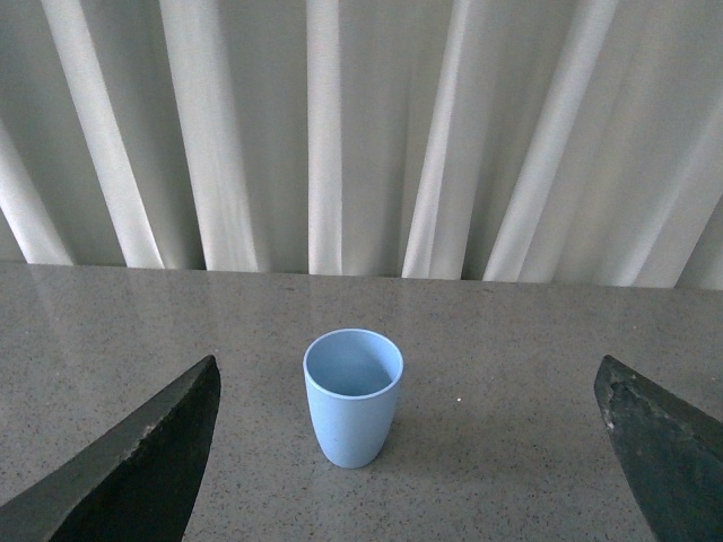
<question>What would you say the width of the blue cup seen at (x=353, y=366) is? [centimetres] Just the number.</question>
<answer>6.9</answer>
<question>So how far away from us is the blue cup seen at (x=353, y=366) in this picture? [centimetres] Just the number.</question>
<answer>40.7</answer>
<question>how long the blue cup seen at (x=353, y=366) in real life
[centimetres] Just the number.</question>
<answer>11.9</answer>
